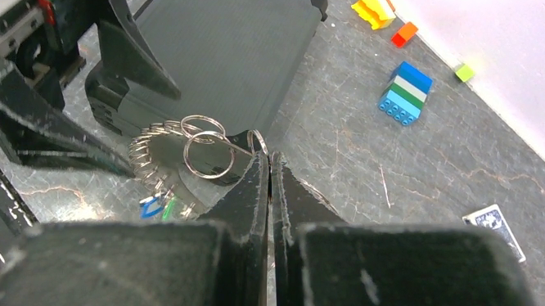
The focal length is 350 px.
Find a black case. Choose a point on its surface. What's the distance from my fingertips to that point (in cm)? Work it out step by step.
Where the fingertips would meet: pixel (271, 158), depth ≈ 15.0 cm
Black case: pixel (234, 15), depth ≈ 47.7 cm
Forward = object depth - fingertip depth = 47.7 - 15.0 = 32.7 cm
Right of the fingertips ≈ -5.3 cm
Down from the fingertips ≈ -15.6 cm
Straight-line distance = √(forward² + right² + down²) = √(32.7² + (-5.3)² + (-15.6)²) = 36.6 cm
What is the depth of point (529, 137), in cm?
68.3
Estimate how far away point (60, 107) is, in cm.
28.1
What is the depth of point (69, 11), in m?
0.244
